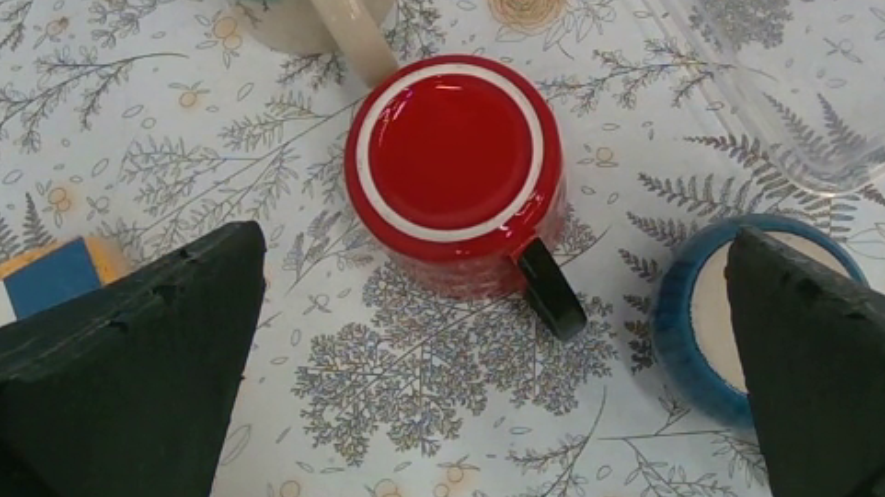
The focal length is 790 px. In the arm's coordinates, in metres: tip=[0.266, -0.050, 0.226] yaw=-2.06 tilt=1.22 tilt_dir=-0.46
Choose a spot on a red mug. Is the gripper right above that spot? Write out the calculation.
Red mug: at (453, 153)
Going straight down, the gripper lands at: (528, 351)
Offset right in the image: about -0.024 m
Offset up in the image: about 0.063 m
Image right, in the arm's axes = (cos(yaw), sin(yaw)) = (cos(-2.06), sin(-2.06)) = (-0.470, -0.883)
Image up, in the arm's axes = (-sin(yaw), cos(yaw)) = (0.883, -0.470)
Move = offset right * image right + offset up * image up = -0.024 * (-0.470, -0.883) + 0.063 * (0.883, -0.470) = (0.067, -0.008) m
Goal = tip + move = (0.266, -0.050) + (0.067, -0.008) = (0.333, -0.058) m
Distance to move = sqrt(0.067^2 + (-0.008)^2) = 0.067 m
Lined up (within 0.02 m)? 0.067 >= 0.02, so no
